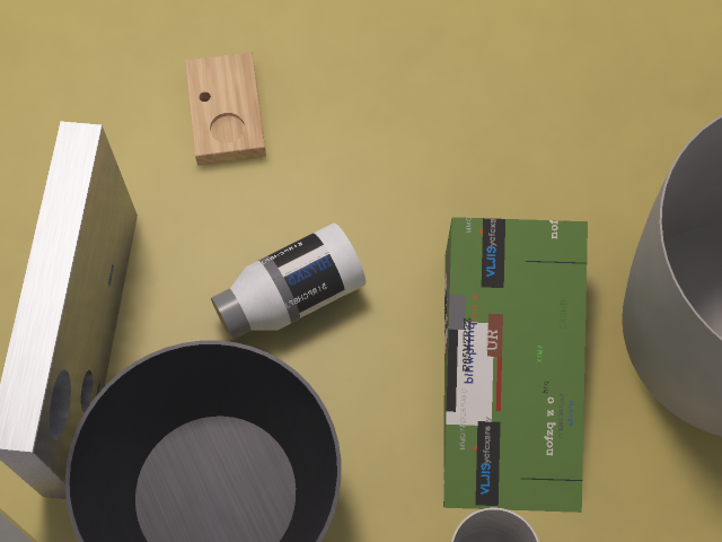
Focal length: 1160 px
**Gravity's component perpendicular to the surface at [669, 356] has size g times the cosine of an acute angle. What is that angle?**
86°

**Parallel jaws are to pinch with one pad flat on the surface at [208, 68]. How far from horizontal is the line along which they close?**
90°

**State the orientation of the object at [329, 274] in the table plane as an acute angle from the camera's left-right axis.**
29°

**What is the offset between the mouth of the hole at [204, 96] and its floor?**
0.4 in

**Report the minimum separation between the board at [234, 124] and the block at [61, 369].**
2.1 in

